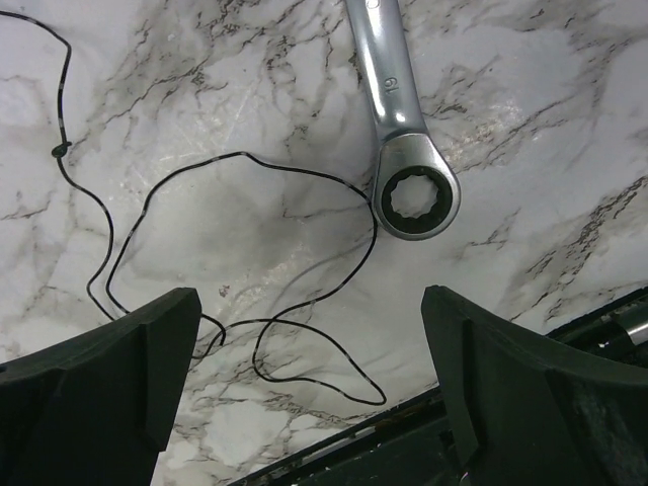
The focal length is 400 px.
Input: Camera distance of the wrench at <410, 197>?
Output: ~0.172 m
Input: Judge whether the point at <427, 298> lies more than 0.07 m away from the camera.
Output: yes
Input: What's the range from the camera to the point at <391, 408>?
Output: ~0.217 m
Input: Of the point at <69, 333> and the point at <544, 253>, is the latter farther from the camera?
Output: no
